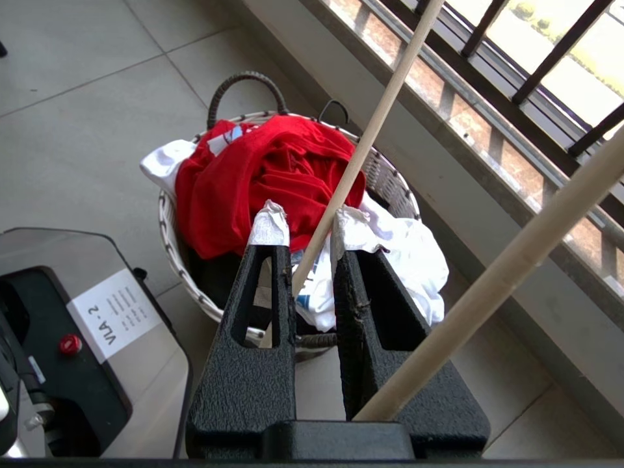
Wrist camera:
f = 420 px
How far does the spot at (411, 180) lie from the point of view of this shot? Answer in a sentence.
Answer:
Its depth is about 96.5 centimeters.
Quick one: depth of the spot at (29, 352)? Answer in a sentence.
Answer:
The spot at (29, 352) sits about 53.7 centimeters away.
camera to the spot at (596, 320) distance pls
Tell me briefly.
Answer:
Approximately 74.7 centimeters.
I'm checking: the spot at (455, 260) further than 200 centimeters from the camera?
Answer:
no
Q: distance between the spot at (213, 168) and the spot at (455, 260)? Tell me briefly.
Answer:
approx 65.1 centimeters
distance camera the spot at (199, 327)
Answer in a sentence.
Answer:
The spot at (199, 327) sits about 82.5 centimeters away.
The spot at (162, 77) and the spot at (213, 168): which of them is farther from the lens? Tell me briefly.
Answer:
The spot at (162, 77), by depth.
